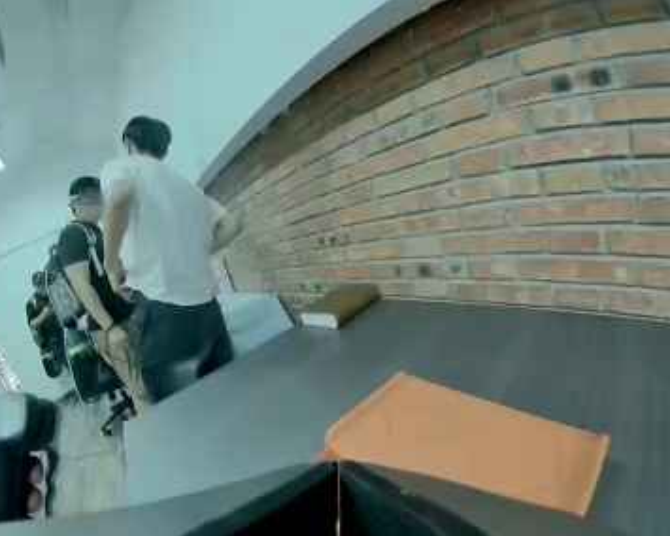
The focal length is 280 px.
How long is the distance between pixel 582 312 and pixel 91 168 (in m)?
4.50

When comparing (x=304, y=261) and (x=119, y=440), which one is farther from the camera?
(x=119, y=440)

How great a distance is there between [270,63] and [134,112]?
2040 mm

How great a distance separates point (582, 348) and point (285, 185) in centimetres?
101.4

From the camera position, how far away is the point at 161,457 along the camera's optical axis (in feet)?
1.30

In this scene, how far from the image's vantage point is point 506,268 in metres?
0.57

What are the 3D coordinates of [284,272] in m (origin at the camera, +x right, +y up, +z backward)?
(-0.230, -0.018, -1.284)

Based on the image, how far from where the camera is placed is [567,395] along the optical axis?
0.29m

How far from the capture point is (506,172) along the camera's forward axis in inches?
20.55

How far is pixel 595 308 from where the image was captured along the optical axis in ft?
1.45

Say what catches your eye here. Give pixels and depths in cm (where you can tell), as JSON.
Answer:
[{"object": "orange box", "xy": [482, 436], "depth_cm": 21.5}, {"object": "brick wall", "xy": [625, 170]}]

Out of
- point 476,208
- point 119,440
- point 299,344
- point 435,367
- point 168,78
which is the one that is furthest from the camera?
point 119,440

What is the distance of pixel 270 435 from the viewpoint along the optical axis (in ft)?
1.31

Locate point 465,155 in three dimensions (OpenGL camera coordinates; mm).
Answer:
(273, 247, -575)

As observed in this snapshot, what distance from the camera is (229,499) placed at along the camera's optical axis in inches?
2.48

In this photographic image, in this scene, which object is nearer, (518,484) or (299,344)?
(518,484)

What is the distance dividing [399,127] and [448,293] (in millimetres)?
428

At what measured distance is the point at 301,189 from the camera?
101.6 cm
